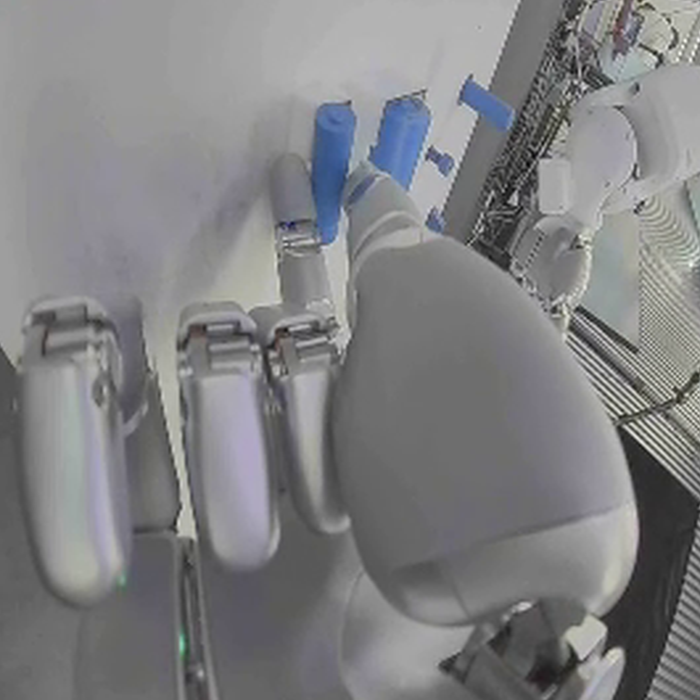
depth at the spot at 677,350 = 155.9 cm.
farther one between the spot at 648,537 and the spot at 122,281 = The spot at 648,537.
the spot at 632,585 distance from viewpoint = 95.9 cm.
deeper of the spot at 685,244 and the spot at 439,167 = The spot at 685,244.
